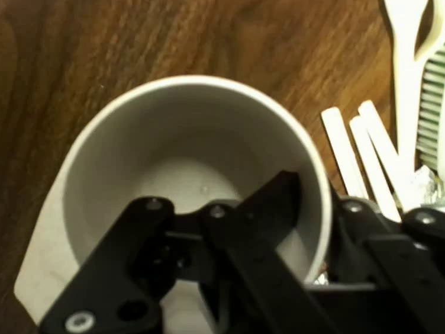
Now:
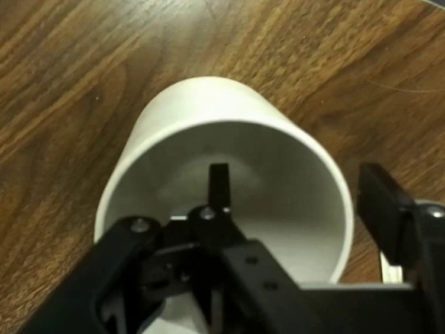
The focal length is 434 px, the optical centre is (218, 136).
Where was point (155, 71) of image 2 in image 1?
[46, 14]
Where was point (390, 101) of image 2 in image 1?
out of view
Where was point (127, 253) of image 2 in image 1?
on the gripper
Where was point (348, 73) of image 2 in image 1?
out of view
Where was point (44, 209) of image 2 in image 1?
out of view
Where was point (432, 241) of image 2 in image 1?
on the gripper
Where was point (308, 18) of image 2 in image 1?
out of view
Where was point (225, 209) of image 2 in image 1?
on the gripper
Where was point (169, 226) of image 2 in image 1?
on the gripper
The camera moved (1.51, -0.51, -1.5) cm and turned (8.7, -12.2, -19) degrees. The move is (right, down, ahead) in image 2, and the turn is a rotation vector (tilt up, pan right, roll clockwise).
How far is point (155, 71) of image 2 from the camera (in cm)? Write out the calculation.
Match in image 1: (46, 14)
Lens distortion: small
Without the rotation = (46, 14) rotated by (-8.7, 12.2, 19) degrees = (182, 56)
Parallax in x = 182 - 155 = 27 px
Pixels from centre = 182 - 218 = -36 px
Depth = (focal length * move right - pixels from centre * move ahead) / parallax = (434 * 1.51 - (-36) * (-1.5)) / 27 = (655.34 - 54) / 27 = 601.34 / 27 = 22.3 cm
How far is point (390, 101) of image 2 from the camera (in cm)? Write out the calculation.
Match in image 1: out of view, so can't triangulate
Depth ~ 23.6 cm
